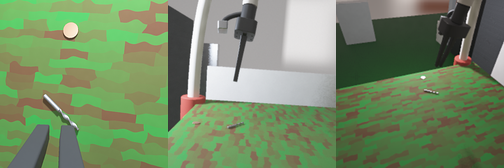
The Euclidean distance from the point at (130, 77) to the coin at (70, 30) measures 0.095m.
The image puts the coin at (70, 30) at a depth of 0.251m.
The point at (92, 138) has a depth from the camera of 0.255m.
